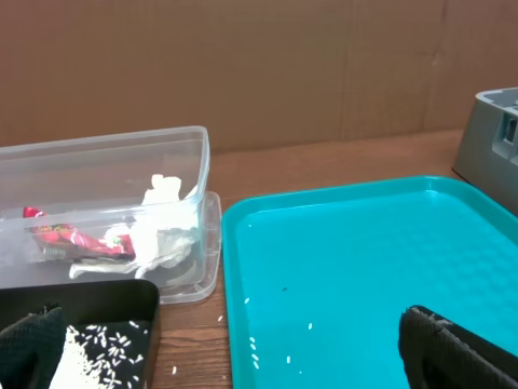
**How much does the wrist need to advance for the fingertips to be even with the red wrapper at (62,237)? A rough figure will do. Tell me briefly.**
Approx. 7 inches.

**Say whether the red wrapper at (62,237) is left of the gripper.**
Yes

**hmm, the teal tray at (349,253)... left of my hand or right? Tell me briefly.**
Right.

